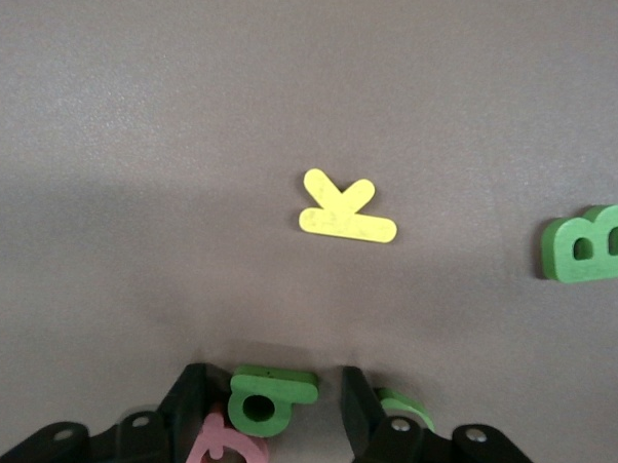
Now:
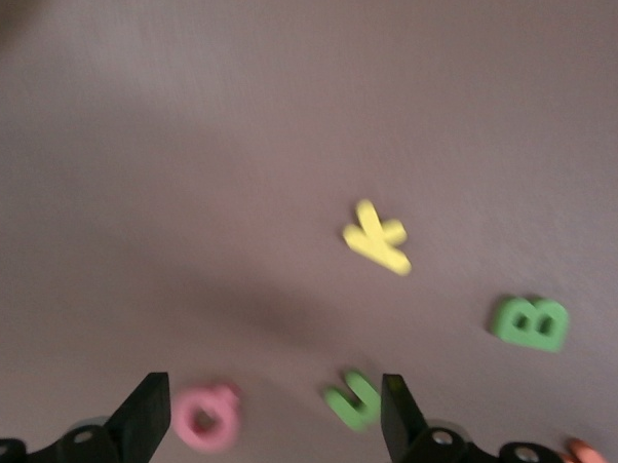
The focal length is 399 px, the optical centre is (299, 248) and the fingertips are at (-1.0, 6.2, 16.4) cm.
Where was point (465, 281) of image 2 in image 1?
[481, 222]
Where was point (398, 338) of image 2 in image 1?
[419, 326]
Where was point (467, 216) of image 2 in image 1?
[452, 136]
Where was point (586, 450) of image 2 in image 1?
out of view
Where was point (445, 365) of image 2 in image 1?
[497, 342]
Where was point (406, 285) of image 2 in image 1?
[400, 254]
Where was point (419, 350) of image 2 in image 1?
[453, 333]
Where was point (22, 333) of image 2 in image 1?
out of view
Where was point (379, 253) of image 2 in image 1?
[348, 224]
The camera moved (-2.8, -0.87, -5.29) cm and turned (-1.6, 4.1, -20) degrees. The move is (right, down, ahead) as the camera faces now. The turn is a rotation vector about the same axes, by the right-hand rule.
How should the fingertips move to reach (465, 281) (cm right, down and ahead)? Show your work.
In image 1: (481, 222)
Lens distortion: small
With the camera's turn undone = (481, 222) rotated by (1.6, -4.1, 20) degrees = (448, 269)
Shift in x = 448 - 465 = -17 px
Pixels from centre = 448 - 299 = 149 px
Depth = (focal length * move right - pixels from centre * move ahead) / shift = (399 * (-2.8) - 149 * (-5.29)) / (-17) = (-1117.2 - (-788.21)) / (-17) = -328.99 / (-17) = 19.4 cm
Right of the camera = (x - centre x) * depth / focal length = (465 - 299) * 19.4 / 399 = 8.1 cm
Down from the camera = (y - centre y) * depth / focal length = (281 - 248) * 19.4 / 399 = 1.6 cm
From the fingertips = (right, down, depth) - fingertips = (8.1, 1.6, 19.4) - (-1.0, 6.2, 16.4) = (9.1, -4.6, 3.0) cm
Between the fingers? no
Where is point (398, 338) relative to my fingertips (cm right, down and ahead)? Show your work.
In image 1: (419, 326)
Lens distortion: small
With the camera's turn undone = (419, 326) rotated by (1.6, -4.1, 20) degrees = (357, 344)
Shift in x = 357 - 398 = -41 px
Pixels from centre = 357 - 299 = 58 px
Depth = (focal length * move right - pixels from centre * move ahead) / shift = (399 * (-2.8) - 58 * (-5.29)) / (-41) = (-1117.2 - (-306.82)) / (-41) = -810.38 / (-41) = 19.8 cm
Right of the camera = (x - centre x) * depth / focal length = (398 - 299) * 19.8 / 399 = 4.9 cm
Down from the camera = (y - centre y) * depth / focal length = (338 - 248) * 19.8 / 399 = 4.5 cm
From the fingertips = (right, down, depth) - fingertips = (4.9, 4.5, 19.8) - (-1.0, 6.2, 16.4) = (5.9, -1.7, 3.4) cm
Between the fingers? no
